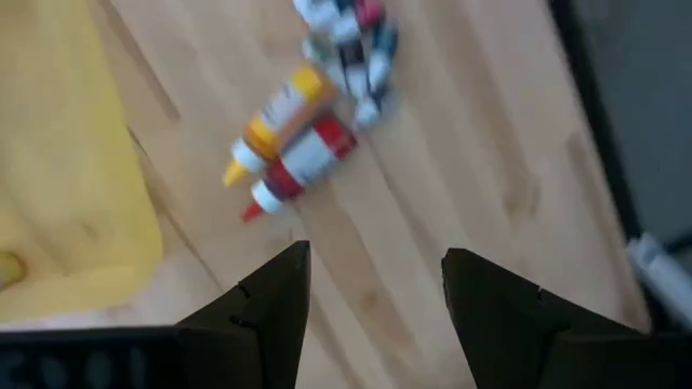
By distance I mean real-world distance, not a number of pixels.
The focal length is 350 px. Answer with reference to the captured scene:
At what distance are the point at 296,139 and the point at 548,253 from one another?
268mm

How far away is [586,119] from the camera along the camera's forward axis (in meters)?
0.316

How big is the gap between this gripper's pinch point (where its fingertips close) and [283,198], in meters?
0.192

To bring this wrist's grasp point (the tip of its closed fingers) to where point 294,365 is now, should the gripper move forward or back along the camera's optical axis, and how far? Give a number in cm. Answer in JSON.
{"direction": "back", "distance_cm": 2.3}

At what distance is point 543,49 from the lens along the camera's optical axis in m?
0.299

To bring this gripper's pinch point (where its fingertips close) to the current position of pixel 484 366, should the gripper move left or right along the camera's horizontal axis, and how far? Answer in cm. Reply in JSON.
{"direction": "right", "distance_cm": 2.1}

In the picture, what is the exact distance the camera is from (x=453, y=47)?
295 mm

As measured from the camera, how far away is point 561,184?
32.9 cm

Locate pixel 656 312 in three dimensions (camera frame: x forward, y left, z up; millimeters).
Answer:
(366, -325, -121)

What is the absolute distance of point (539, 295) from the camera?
2.84 inches

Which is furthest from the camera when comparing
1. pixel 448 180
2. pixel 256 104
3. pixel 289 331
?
pixel 448 180

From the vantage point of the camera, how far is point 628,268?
13.92 inches

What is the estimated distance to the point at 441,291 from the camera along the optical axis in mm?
348

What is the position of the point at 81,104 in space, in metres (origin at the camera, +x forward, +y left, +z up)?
(0.289, 0.223, 0.078)

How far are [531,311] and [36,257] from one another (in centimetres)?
40.9

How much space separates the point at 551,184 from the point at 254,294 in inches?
13.19

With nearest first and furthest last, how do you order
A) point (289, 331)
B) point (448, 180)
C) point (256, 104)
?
point (289, 331) → point (256, 104) → point (448, 180)

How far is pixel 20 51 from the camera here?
27.8cm

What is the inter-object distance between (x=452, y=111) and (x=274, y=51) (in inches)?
6.33

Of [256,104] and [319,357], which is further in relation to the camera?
[319,357]

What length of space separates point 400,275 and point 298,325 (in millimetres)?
266

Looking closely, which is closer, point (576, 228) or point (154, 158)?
point (154, 158)

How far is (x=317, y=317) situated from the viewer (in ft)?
1.139

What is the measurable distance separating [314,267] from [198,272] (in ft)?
0.358

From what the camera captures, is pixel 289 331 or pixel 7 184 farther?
pixel 7 184

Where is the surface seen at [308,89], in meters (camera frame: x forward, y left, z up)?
(0.265, 0.031, 0.082)

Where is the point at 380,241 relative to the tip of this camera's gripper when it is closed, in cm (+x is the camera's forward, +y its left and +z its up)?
(22.3, -1.9, -2.2)
